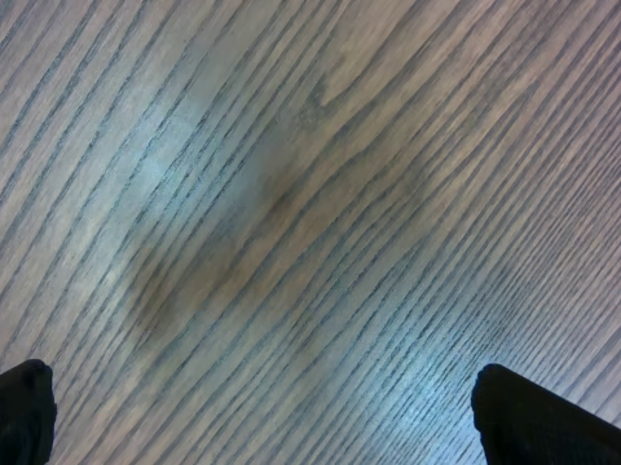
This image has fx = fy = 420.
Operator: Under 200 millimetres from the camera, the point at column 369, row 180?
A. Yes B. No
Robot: A
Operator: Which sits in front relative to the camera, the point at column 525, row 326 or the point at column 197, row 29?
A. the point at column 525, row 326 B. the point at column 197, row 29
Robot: B
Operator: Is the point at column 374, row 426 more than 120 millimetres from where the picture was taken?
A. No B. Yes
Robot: B
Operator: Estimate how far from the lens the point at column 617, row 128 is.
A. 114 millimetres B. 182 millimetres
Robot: B
